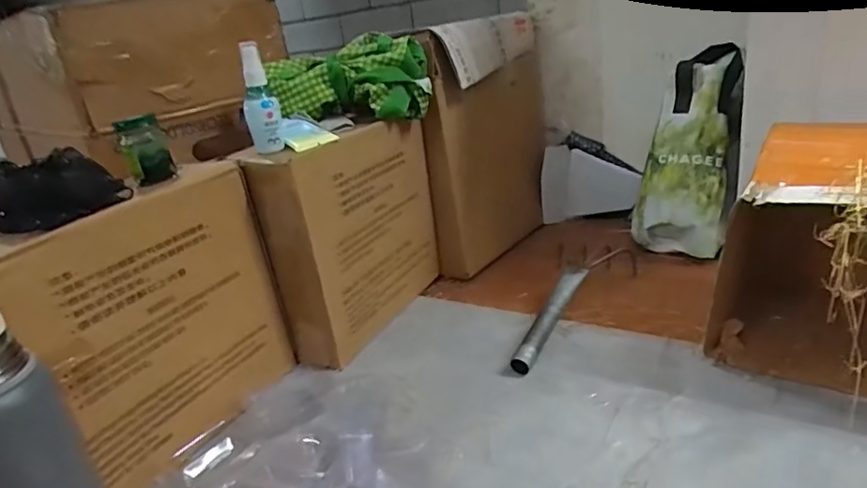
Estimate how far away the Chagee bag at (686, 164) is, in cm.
85.8
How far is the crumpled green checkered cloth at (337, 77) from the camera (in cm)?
76.4
